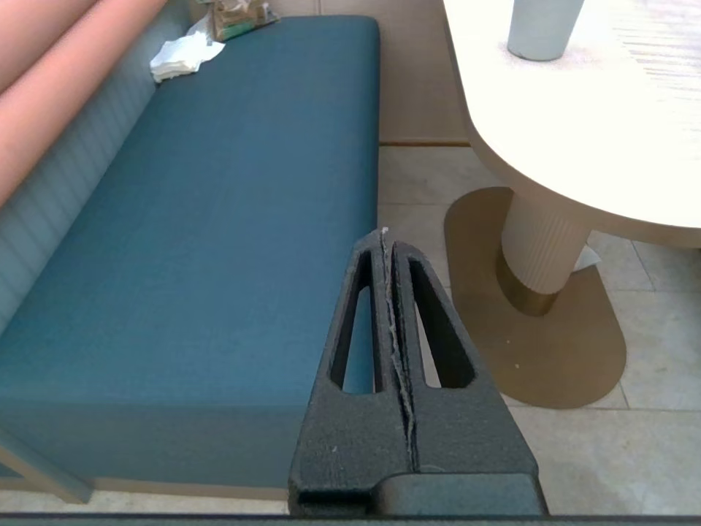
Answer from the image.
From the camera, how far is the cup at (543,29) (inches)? Around 18.7 inches.
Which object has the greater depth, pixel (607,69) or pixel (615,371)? I think pixel (615,371).
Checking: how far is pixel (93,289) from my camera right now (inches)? 25.2 inches from the camera.
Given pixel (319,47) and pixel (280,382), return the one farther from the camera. That would be pixel (319,47).
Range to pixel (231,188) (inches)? I'd estimate 31.0 inches.
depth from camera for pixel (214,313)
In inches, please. Around 24.0 inches.
